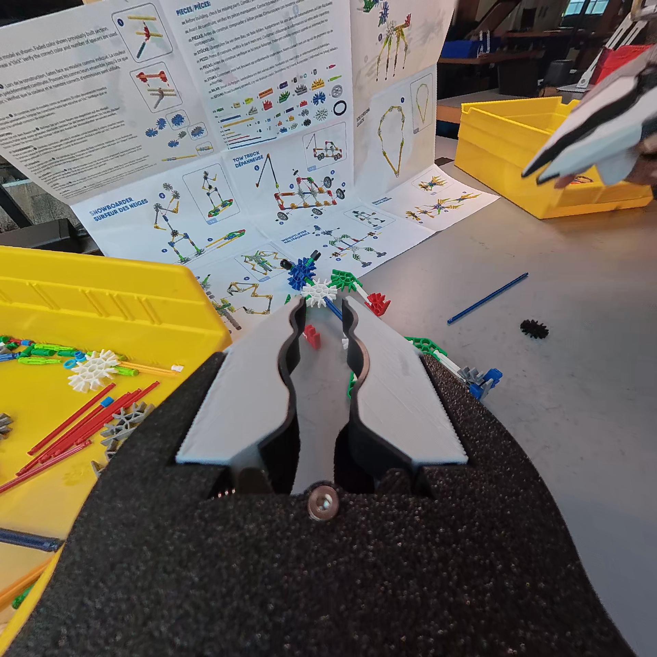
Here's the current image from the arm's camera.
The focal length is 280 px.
distance from camera to the yellow bin located at (107, 294)?
19.7 cm

Checking: how far is the small black connector located at (534, 329) from my camera right now?
26.2 cm

Please tell me the depth of point (442, 94) as seen from the camera.
273.0 cm

Can you estimate how far the thin blue rod located at (486, 299) is from the small black connector located at (534, 329)?
5.4 cm

The thin blue rod located at (486, 299): less than 10 cm from camera? True or false?
False

Does the large printed instruction sheet located at (248, 142) or point (92, 494) sit farther from the camera?
The large printed instruction sheet located at (248, 142)

